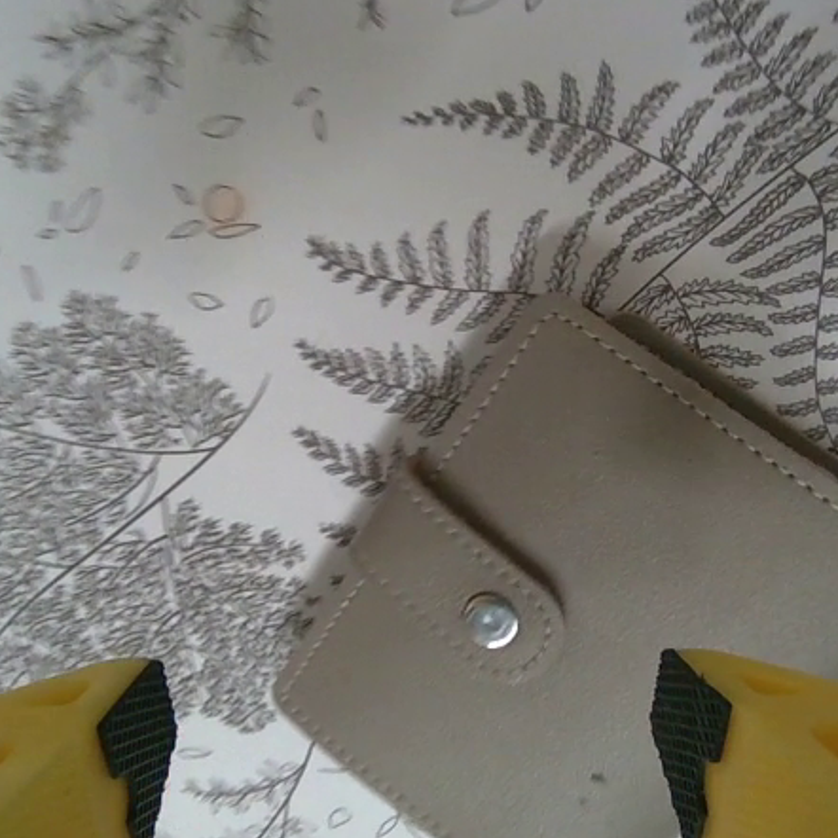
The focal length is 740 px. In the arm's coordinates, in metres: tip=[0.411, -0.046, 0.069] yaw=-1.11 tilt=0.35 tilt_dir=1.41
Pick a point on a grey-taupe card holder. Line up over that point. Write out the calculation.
Grey-taupe card holder: at (601, 514)
Going straight down, the gripper lands at: (482, 539)
Error right in the image ≈ 0.021 m
Error up in the image ≈ 0.007 m
Image right, in the arm's axes = (cos(yaw), sin(yaw)) = (cos(-1.11), sin(-1.11)) = (0.445, -0.896)
Image up, in the arm's axes = (-sin(yaw), cos(yaw)) = (0.896, 0.445)
Move = error right * image right + error up * image up = 0.021 * (0.445, -0.896) + 0.007 * (0.896, 0.445) = (0.016, -0.016) m
Goal = tip + move = (0.411, -0.046) + (0.016, -0.016) = (0.427, -0.062) m
Length of the move = sqrt(0.016^2 + (-0.016)^2) = 0.023 m
Lined up already (within 0.02 m)? 0.023 >= 0.02, so no
